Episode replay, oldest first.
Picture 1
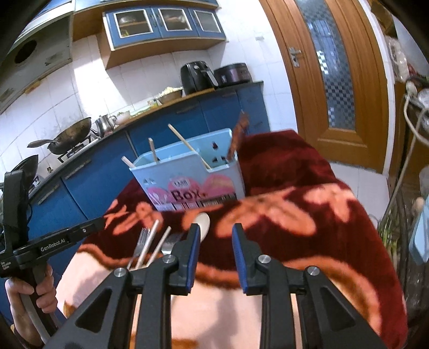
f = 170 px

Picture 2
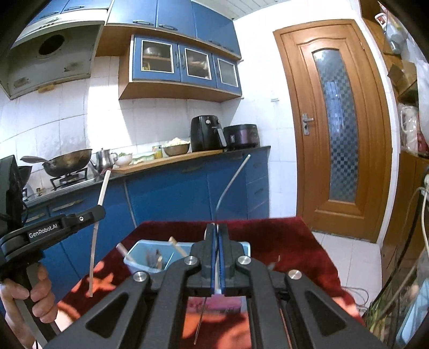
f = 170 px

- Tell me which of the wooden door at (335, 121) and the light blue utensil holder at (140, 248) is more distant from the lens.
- The wooden door
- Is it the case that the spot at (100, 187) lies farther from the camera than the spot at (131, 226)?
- Nope
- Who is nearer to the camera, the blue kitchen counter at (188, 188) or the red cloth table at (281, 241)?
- The red cloth table
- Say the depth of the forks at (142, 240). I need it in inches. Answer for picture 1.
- 10.1 in
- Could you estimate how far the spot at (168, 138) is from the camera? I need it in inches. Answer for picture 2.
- 51.1 in
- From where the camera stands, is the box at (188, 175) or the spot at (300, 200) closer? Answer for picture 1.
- The spot at (300, 200)
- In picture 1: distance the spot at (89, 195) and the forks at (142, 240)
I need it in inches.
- 21.8 in
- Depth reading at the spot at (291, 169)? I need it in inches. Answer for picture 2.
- 53.1 in
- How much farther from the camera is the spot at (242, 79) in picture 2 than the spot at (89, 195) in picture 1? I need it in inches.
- 31.9 in
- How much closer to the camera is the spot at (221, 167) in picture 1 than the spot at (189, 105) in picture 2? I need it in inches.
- 45.2 in
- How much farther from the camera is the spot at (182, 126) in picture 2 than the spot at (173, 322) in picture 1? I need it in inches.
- 49.1 in
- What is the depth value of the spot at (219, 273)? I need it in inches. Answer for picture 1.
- 6.7 in
